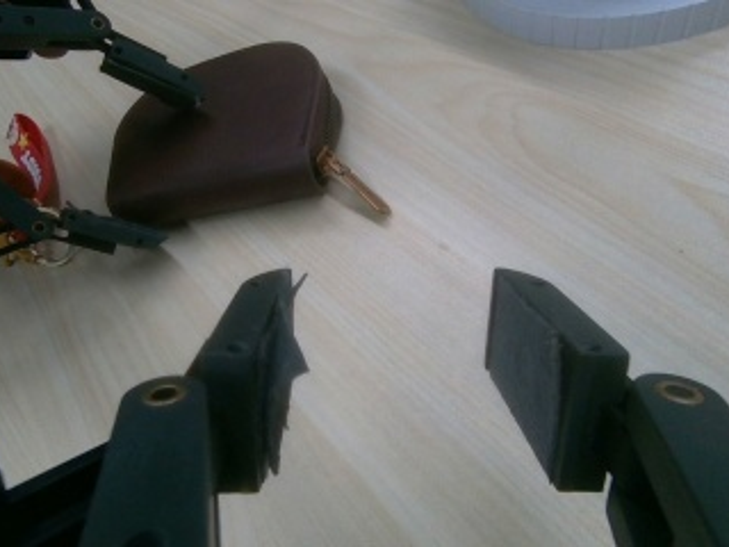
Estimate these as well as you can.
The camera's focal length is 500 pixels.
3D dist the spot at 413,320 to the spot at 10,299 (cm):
20.3
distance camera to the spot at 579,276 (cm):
16.8
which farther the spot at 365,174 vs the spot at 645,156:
spot at 365,174
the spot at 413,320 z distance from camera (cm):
17.6
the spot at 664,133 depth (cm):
18.5
